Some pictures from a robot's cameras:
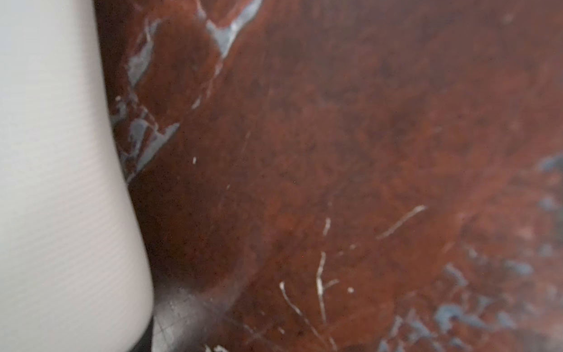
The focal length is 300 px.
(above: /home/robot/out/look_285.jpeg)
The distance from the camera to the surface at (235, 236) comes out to 0.084 m.
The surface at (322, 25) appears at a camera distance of 0.071 m.
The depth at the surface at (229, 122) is 0.080 m.
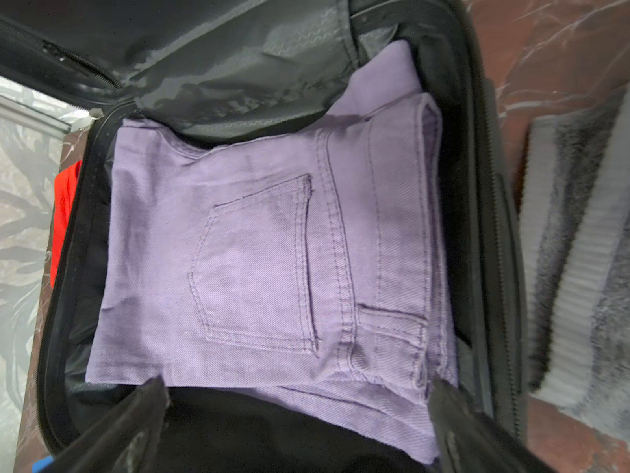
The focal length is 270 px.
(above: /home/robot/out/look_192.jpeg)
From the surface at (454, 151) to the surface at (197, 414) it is 0.310 m.
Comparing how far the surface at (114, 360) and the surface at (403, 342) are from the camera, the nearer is the surface at (403, 342).
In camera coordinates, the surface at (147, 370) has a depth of 0.250 m.
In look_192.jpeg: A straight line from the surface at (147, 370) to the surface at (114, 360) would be 0.033 m long.
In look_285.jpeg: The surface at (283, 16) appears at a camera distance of 0.073 m.
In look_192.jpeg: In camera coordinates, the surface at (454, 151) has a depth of 0.160 m.
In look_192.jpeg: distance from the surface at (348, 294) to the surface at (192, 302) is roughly 0.158 m
